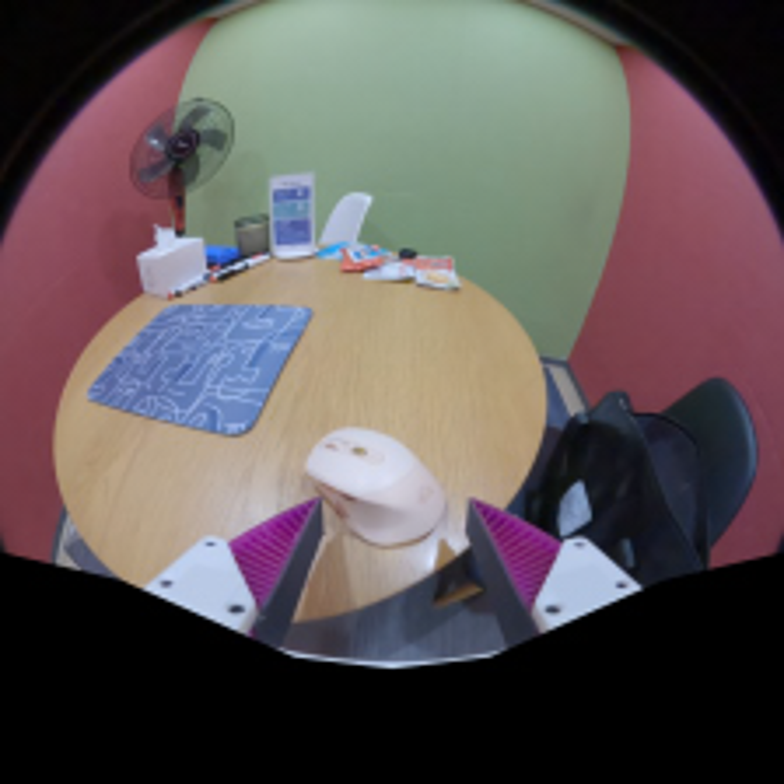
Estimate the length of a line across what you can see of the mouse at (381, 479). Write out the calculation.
Real span ≈ 6.6 cm
Edges: (344, 518), (408, 453)
Span in the image = √((408 - 344)² + (518 - 453)²) = 91 px
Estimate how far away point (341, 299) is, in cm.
47.7
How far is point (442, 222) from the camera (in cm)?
124.0
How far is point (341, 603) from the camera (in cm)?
16.3
